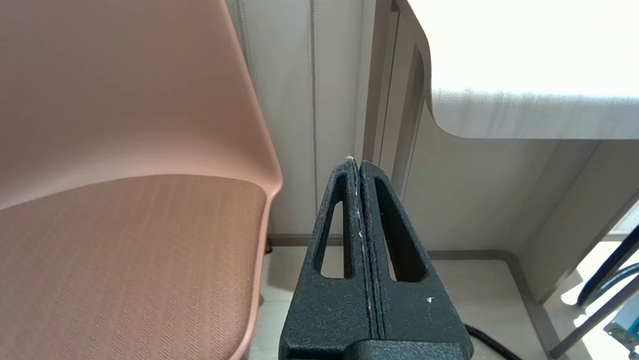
The spot at 566,177 further away than the pink chair at 116,146?

Yes

The spot at 473,164 further away than the spot at 539,115?

Yes

The spot at 468,100 further away than the spot at 510,267?

No

The spot at 107,189 further away than the spot at 91,56?

Yes

what is distance between the spot at 107,189 and the spot at 468,100

Best guess: 23.8 inches.

In three-dimensional space, how far apart are the spot at 566,177 and the pink chair at 116,146?

Straight line: 38.7 inches.

